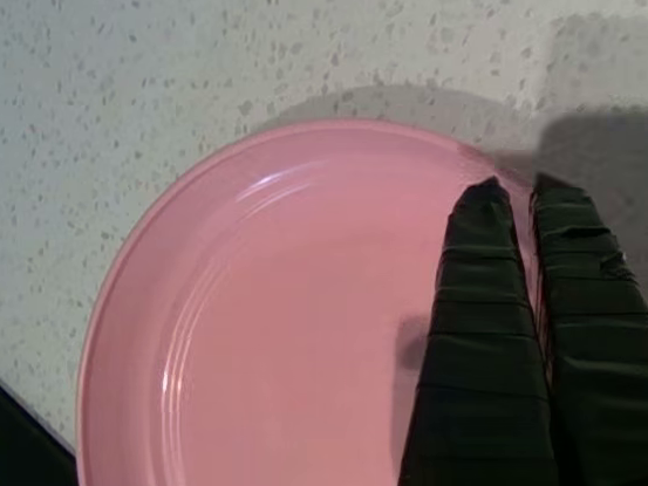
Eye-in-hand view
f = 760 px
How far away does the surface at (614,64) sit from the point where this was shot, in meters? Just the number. 0.208
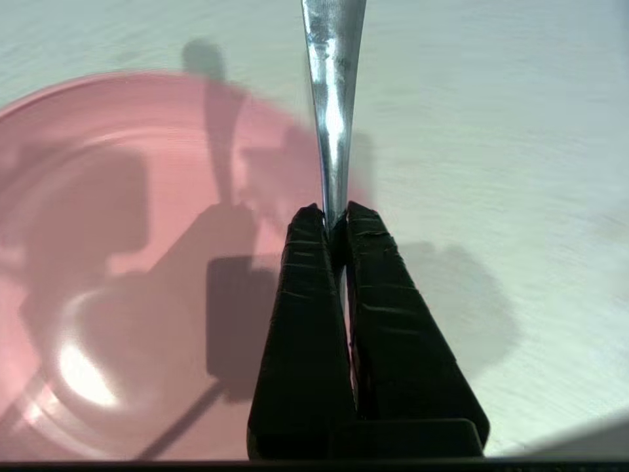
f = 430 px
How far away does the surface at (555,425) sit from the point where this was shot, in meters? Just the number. 0.258
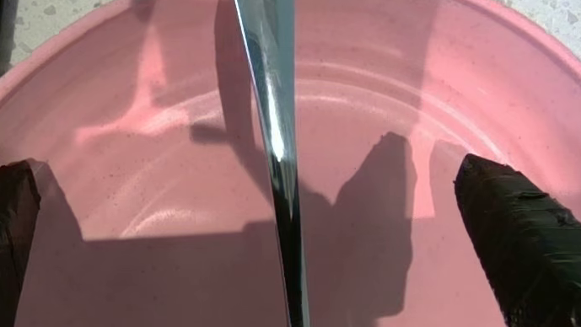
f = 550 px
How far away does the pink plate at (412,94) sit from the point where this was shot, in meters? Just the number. 0.157
